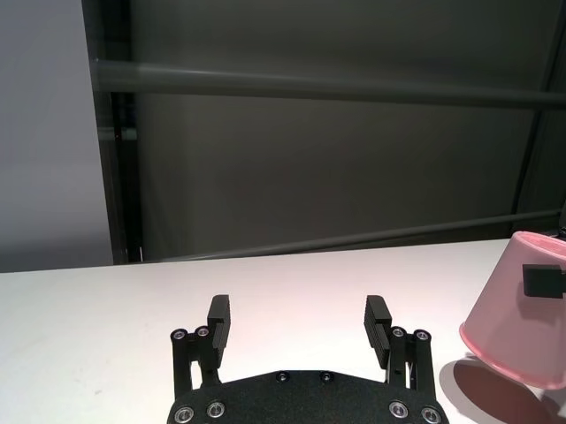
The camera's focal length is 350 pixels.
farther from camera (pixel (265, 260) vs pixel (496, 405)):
pixel (265, 260)
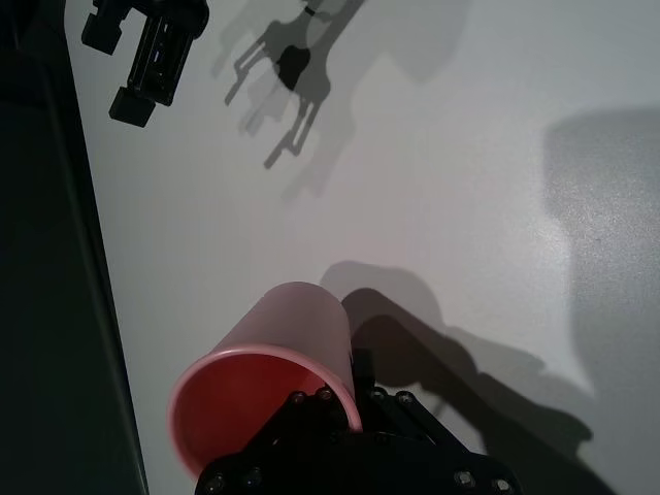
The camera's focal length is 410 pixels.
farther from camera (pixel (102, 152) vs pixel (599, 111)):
pixel (102, 152)
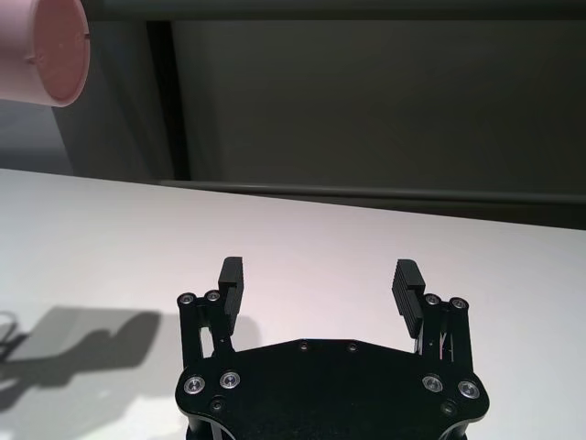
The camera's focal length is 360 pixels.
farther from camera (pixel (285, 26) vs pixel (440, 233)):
pixel (285, 26)
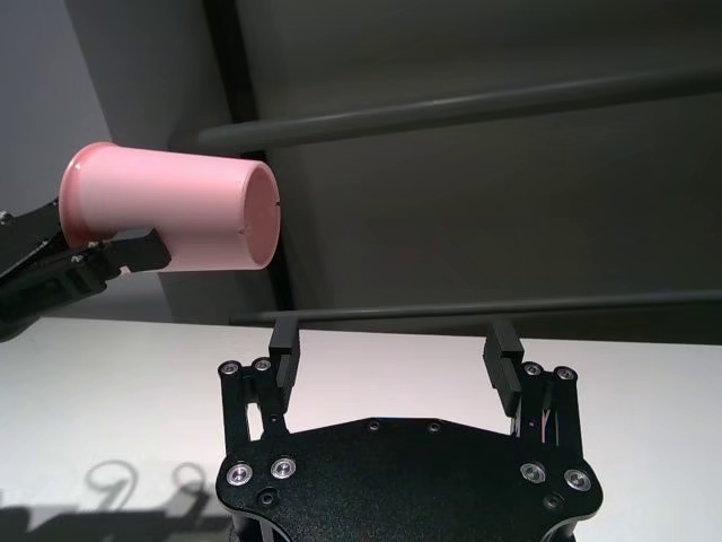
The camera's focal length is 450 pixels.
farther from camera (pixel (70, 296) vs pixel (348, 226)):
pixel (348, 226)
